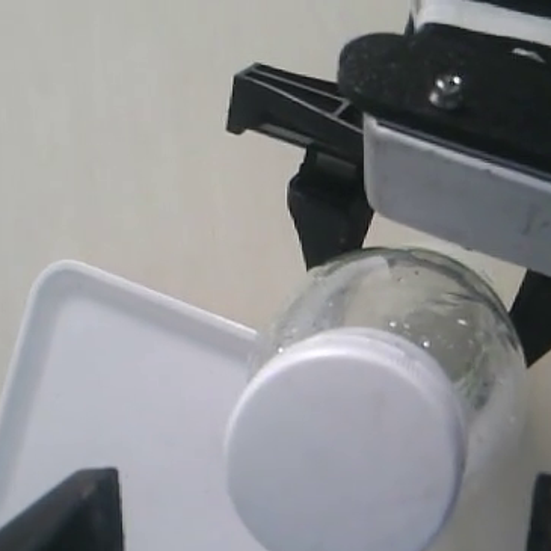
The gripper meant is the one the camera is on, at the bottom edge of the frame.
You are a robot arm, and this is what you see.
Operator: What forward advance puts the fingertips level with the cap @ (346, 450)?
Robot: 0.5 centimeters
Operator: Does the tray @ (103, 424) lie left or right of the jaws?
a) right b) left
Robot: b
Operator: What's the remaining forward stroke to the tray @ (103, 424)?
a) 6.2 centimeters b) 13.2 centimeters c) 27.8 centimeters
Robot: c
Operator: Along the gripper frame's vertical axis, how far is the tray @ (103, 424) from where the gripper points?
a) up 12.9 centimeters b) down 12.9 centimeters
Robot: b
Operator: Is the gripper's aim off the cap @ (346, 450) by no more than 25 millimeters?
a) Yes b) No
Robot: a
